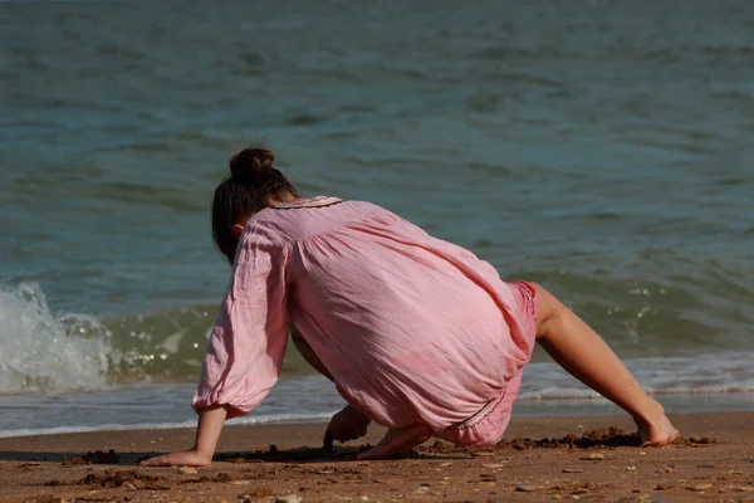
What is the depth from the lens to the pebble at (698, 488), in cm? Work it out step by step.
Opposite edges: (686, 488), (713, 486)
Real span across the line of sight ≈ 5.7 cm
Span in pixels = sqrt((713 - 686)^2 + (488 - 486)^2) = 27 px
Focal length ≈ 2530 px
Distance from the camera = focal length * real span / span in pixels = 2530 * 5.7 / 27 = 534.1 cm
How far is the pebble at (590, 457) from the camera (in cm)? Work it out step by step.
Opposite edges: (581, 456), (604, 456)
Real span across the line of sight ≈ 6.1 cm
Span in pixels = 604 - 581 = 23 px
Distance from the camera = focal length * real span / span in pixels = 2530 * 6.1 / 23 = 671.0 cm
